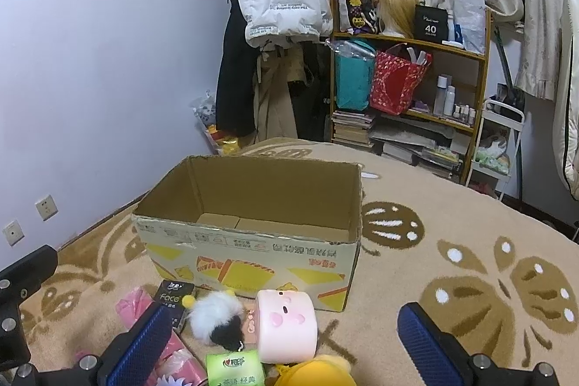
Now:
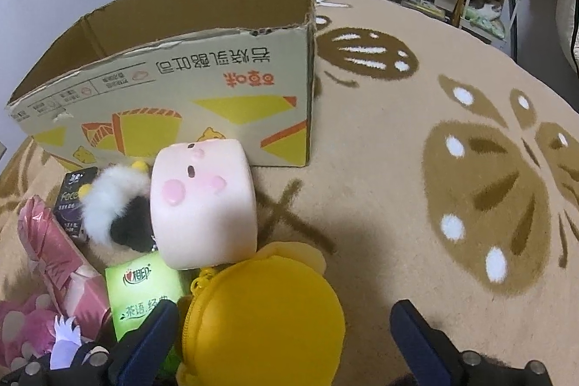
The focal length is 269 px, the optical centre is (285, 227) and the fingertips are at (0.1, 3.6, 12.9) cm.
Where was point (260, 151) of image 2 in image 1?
[316, 300]
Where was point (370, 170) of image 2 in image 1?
[382, 315]
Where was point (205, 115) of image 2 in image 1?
[289, 275]
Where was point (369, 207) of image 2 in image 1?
[380, 337]
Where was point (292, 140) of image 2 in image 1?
[337, 296]
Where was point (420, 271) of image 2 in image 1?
[410, 375]
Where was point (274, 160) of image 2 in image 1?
[323, 306]
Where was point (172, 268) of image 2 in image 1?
[260, 361]
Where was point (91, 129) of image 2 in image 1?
[205, 260]
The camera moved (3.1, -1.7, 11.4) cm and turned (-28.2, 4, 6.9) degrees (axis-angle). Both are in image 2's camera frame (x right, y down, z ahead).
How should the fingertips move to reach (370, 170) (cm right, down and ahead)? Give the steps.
Same point in image 1: (382, 315)
Lens distortion: too large to triangulate
Estimated depth ≈ 18.8 cm
Right of the camera ≈ 6.3 cm
Down from the camera ≈ -4.1 cm
Offset = (right, down, depth) - fingertips = (6.3, -4.1, 18.8) - (0.1, 3.6, 12.9) = (6.2, -7.7, 5.9) cm
Between the fingers? no
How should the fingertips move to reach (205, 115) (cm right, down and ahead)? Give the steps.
Same point in image 1: (289, 275)
Lens distortion: too large to triangulate
Estimated depth ≈ 14.2 cm
Right of the camera ≈ -4.6 cm
Down from the camera ≈ -6.5 cm
Offset = (right, down, depth) - fingertips = (-4.6, -6.5, 14.2) - (0.1, 3.6, 12.9) = (-4.7, -10.1, 1.3) cm
Between the fingers? no
